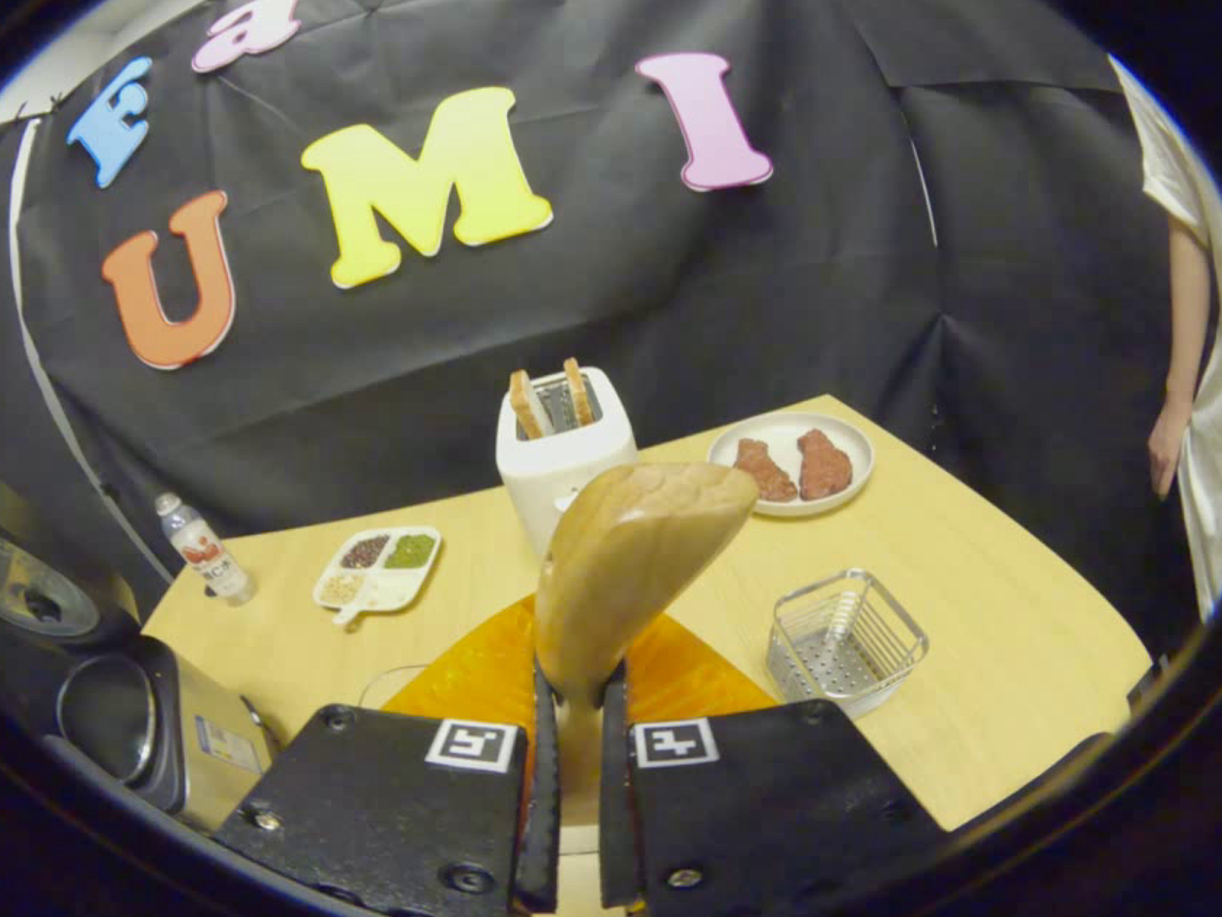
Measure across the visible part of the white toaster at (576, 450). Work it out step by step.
True size ≈ 12.0 cm
Edges: (505, 483), (629, 426)
Apparent size = √((629 − 505)² + (483 − 426)²) = 136 px
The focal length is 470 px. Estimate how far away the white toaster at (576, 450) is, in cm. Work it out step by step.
Depth = focal length × true size / apparent size = 470 × 12.0 / 136 = 41.5 cm
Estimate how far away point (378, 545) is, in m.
0.543
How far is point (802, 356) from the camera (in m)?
0.736
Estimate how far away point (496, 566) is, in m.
0.488
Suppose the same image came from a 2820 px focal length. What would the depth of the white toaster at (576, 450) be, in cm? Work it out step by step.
Depth = focal length × true size / apparent size = 2820 × 12.0 / 136 = 248.8 cm
